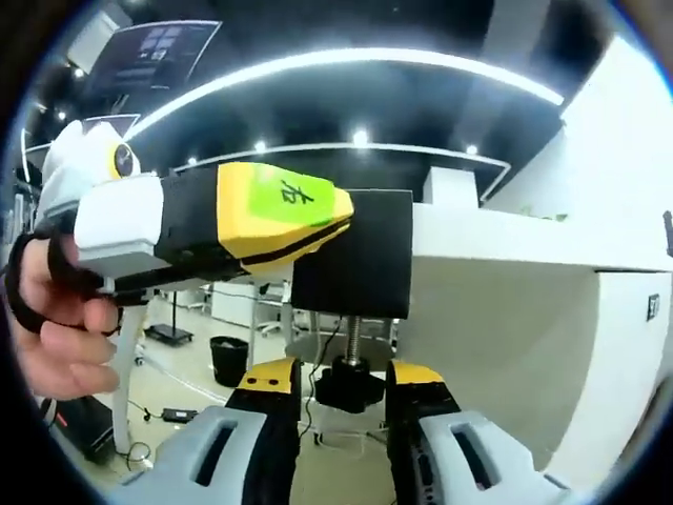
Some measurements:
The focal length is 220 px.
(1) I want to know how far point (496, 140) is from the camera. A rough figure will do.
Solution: 240 cm
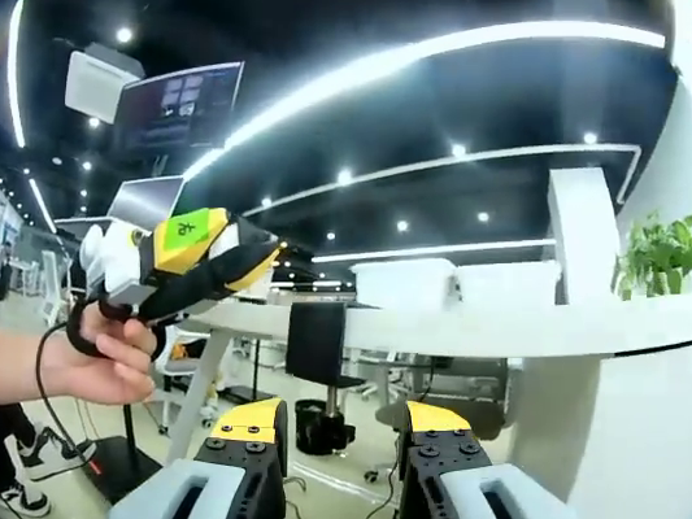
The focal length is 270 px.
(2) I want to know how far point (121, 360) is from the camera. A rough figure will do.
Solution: 15 cm
